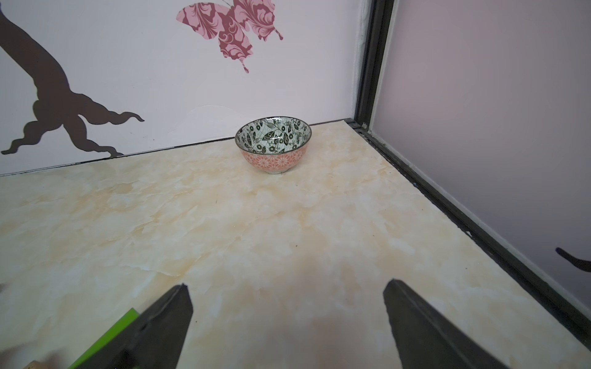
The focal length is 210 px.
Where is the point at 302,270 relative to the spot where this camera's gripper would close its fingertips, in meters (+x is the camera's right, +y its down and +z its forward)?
(0.015, 0.040, 0.121)

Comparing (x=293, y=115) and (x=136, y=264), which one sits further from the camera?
(x=293, y=115)

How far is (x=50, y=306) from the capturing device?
7.86 inches

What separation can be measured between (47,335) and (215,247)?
0.492 feet

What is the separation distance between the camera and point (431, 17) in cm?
32.3

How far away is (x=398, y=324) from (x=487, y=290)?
18.4 centimetres

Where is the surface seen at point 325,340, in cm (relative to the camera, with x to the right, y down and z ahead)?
(3.1, 12.5, 17.0)

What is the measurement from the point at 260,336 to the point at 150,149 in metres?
0.433

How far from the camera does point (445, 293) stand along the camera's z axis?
0.193 meters

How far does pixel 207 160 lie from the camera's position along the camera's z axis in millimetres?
382

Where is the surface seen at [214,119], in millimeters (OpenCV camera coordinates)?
(-163, -120, 461)

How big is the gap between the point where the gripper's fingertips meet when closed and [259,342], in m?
0.111

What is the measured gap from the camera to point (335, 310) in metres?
0.186

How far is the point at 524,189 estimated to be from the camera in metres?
0.246

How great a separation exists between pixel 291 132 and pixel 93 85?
0.373 metres

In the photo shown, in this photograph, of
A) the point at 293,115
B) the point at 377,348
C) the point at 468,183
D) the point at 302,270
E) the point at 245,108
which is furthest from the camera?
the point at 293,115

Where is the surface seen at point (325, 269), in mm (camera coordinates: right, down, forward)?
(40, 90, 216)

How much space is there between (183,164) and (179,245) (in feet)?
0.572

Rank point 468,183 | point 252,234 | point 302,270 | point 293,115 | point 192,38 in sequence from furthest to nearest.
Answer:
point 293,115 > point 192,38 > point 468,183 > point 252,234 > point 302,270

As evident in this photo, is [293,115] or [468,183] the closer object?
[468,183]

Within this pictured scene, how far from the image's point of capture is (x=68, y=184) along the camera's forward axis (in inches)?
13.64

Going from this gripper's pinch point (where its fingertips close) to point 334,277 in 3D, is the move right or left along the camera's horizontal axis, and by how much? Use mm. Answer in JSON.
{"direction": "right", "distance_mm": 46}

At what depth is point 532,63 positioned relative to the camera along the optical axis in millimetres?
223

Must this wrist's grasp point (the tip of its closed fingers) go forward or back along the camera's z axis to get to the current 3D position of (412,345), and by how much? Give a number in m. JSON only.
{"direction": "back", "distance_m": 0.018}

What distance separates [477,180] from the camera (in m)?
0.293

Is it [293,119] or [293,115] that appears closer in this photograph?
[293,119]

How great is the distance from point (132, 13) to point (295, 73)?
306 mm
